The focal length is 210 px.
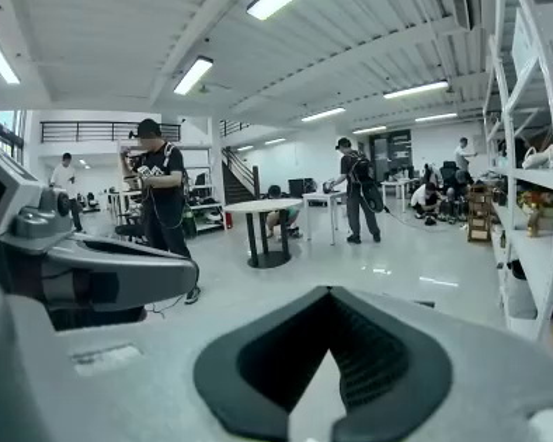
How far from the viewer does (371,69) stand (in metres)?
2.79

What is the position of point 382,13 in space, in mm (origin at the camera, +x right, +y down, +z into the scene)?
(1050, -2301, 1464)

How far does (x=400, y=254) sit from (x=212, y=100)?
455.1cm

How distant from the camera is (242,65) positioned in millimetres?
2810

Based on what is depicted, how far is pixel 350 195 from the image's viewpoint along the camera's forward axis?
2828 millimetres

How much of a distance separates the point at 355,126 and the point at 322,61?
238.4 cm

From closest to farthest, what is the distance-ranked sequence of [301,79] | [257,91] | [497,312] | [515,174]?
1. [515,174]
2. [497,312]
3. [301,79]
4. [257,91]

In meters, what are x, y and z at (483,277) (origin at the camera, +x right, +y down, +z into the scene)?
(1.818, 0.620, 1.371)

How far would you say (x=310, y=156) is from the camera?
491.8cm

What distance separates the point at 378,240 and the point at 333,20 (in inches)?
118.45

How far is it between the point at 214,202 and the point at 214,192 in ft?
1.33

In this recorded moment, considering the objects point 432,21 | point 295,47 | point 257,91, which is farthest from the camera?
point 257,91

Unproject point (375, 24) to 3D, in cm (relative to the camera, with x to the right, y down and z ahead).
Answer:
(106.1, -234.5, 168.0)

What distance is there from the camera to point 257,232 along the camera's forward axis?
4.26m

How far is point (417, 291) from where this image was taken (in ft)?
5.06

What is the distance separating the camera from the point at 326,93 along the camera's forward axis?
388.8 cm

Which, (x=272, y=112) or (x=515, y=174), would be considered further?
(x=272, y=112)

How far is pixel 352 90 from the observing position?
12.223 feet

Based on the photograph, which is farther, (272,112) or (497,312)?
(272,112)

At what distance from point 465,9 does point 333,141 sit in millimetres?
3775

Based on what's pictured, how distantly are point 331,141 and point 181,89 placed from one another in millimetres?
3295

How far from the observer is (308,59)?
2.63 m

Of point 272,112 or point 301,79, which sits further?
point 272,112
